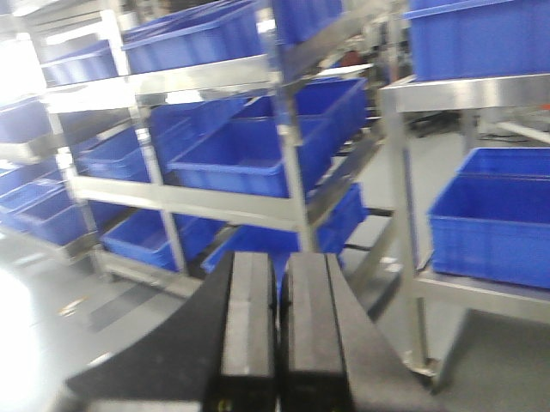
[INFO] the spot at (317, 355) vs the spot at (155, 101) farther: the spot at (155, 101)
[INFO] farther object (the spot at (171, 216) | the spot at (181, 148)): the spot at (181, 148)
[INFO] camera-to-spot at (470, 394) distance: 121 cm
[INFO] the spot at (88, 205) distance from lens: 209 cm
